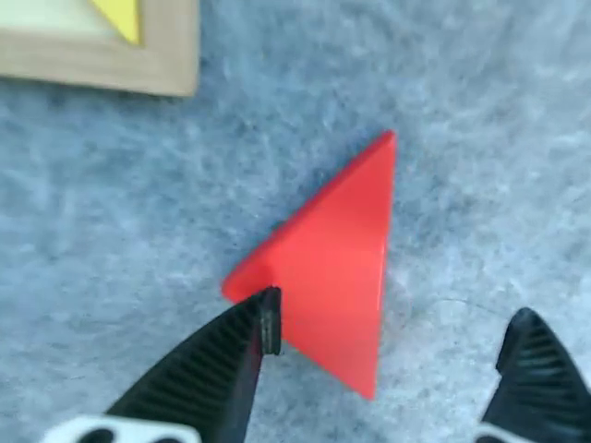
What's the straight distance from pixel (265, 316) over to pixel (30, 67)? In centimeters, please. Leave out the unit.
8.6
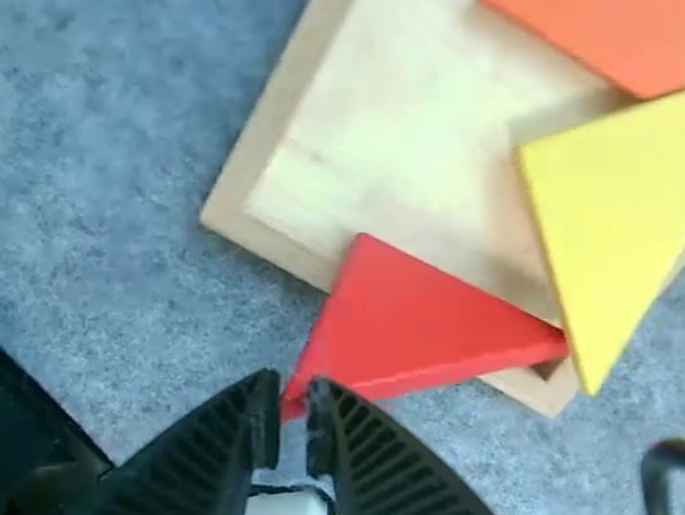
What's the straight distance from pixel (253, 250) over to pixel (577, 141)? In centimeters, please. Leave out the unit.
9.4
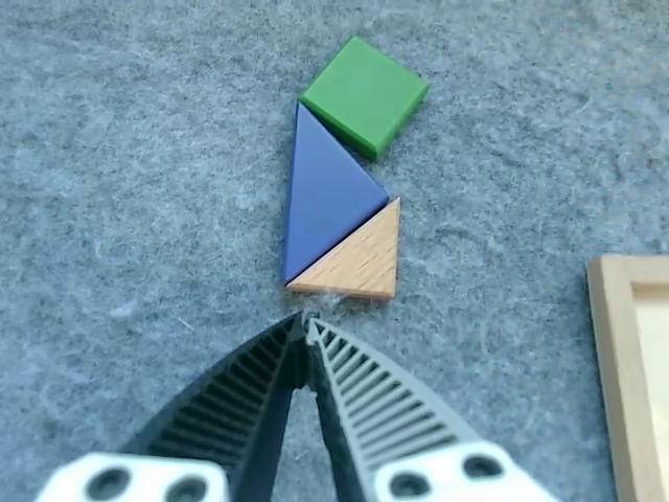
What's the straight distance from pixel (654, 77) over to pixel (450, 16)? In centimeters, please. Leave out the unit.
8.3
